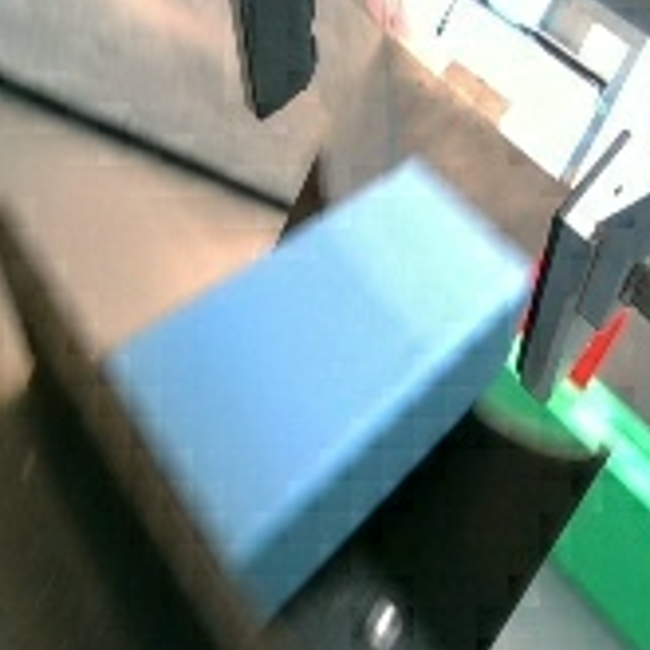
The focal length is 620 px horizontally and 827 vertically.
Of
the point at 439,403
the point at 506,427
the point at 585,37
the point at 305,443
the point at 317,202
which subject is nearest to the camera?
the point at 305,443

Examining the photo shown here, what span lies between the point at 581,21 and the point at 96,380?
2.624m

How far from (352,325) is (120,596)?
0.226 feet

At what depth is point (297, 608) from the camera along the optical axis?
0.519ft

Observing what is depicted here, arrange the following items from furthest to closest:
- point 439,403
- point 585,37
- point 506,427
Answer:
point 585,37, point 506,427, point 439,403

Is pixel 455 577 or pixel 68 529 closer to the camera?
pixel 68 529

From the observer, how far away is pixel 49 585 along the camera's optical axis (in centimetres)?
13.1

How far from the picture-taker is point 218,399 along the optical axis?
13.1cm

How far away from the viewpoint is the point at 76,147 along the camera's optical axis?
1.032 ft

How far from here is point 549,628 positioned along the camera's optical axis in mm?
254

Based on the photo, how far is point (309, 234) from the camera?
16.3 cm

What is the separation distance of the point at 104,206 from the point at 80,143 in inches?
2.04

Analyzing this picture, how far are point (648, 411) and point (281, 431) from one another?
1.647ft

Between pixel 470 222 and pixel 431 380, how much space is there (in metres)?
0.046

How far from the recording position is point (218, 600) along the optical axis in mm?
100

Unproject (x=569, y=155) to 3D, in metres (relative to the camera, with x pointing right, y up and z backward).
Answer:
(0.919, 0.478, -2.245)

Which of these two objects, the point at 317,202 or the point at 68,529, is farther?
the point at 317,202

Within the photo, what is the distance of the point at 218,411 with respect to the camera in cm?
12.9

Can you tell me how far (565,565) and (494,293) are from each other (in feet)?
0.637

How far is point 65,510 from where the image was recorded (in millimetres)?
147

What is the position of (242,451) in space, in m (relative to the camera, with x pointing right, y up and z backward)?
(-0.016, -0.019, -0.125)

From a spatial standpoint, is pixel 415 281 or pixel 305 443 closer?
pixel 305 443

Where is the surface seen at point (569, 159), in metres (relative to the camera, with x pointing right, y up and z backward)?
(0.920, 0.468, -2.247)
